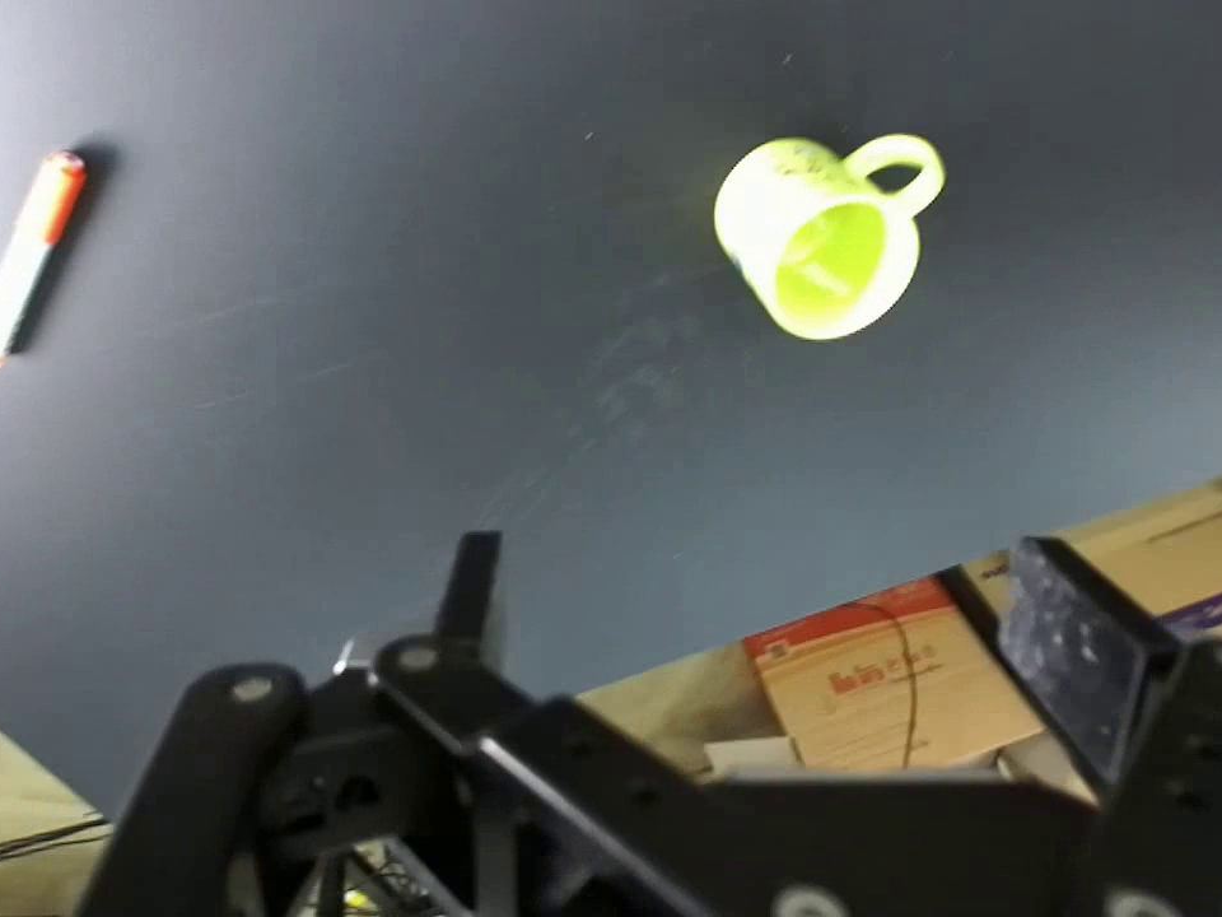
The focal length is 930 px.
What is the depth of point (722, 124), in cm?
55.0
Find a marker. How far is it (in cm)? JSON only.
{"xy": [52, 195], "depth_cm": 48.9}
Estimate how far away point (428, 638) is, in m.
0.12
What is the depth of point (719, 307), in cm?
62.5
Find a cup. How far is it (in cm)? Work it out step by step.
Location: (839, 237)
Endpoints: (720, 242), (917, 235)
Apparent span = sqrt((917 - 720)^2 + (242 - 235)^2) = 197 px
Physical span ≈ 11.4 cm
Depth = focal length * physical span / apparent span = 930 * 11.4 / 197 = 53.8 cm
